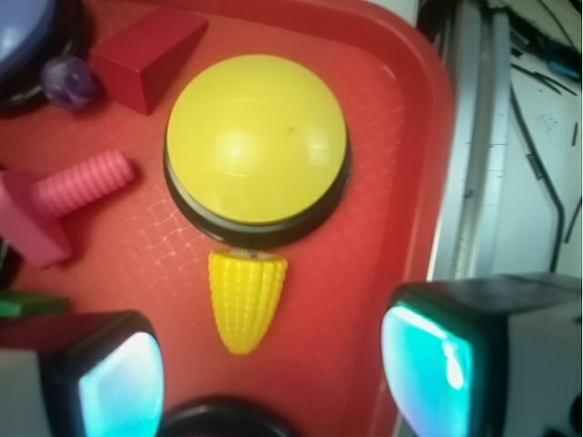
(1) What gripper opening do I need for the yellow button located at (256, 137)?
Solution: 6.9 centimeters, roughly.
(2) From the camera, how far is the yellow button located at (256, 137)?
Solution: Somewhere near 11.4 centimeters.
